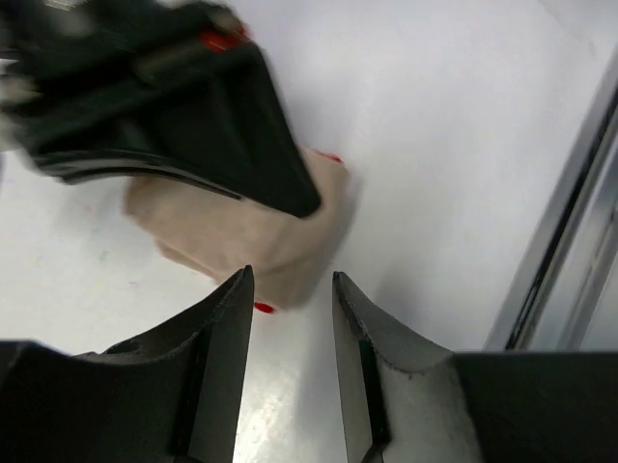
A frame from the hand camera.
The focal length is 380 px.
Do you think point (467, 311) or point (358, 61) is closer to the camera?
I'd say point (467, 311).
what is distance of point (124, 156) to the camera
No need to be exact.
It's roughly 145 millimetres from the lens.
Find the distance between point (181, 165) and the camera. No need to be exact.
Estimated at 156 millimetres.
